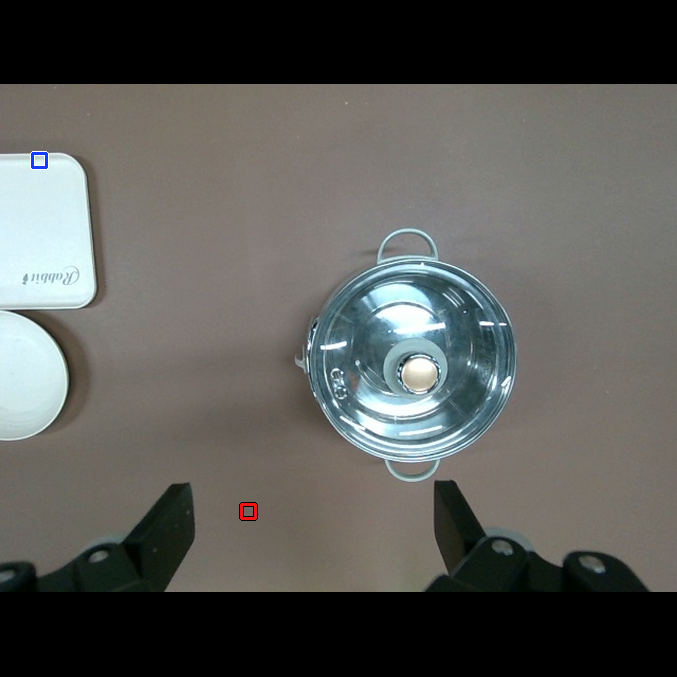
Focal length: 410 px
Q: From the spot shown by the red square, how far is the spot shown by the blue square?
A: approx. 606 millimetres
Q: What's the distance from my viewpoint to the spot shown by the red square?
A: approx. 649 millimetres
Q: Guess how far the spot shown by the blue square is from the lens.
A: approx. 584 millimetres
